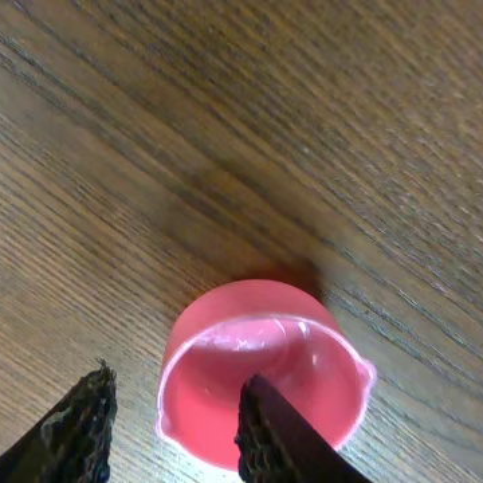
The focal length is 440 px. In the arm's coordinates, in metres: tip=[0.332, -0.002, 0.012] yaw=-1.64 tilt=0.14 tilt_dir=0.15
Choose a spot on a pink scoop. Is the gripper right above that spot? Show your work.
Pink scoop: at (259, 341)
Where the gripper would land: (183, 346)
Error right in the image ≈ 0.020 m
Error up in the image ≈ 0.001 m
Image right, in the arm's axes = (cos(yaw), sin(yaw)) = (cos(-1.64), sin(-1.64)) = (-0.069, -0.998)
Image up, in the arm's axes = (-sin(yaw), cos(yaw)) = (0.998, -0.069)
Move = error right × image right + error up × image up = 0.020 × (-0.069, -0.998) + 0.001 × (0.998, -0.069) = (0.000, -0.020) m
Target = tip + move = (0.332, -0.002) + (0.000, -0.020) = (0.332, -0.022) m
Length of the move = √(0.000² + (-0.020)²) = 0.02000 m
Lined up (within 0.02 m)? 0.02000 ≥ 0.02, so no
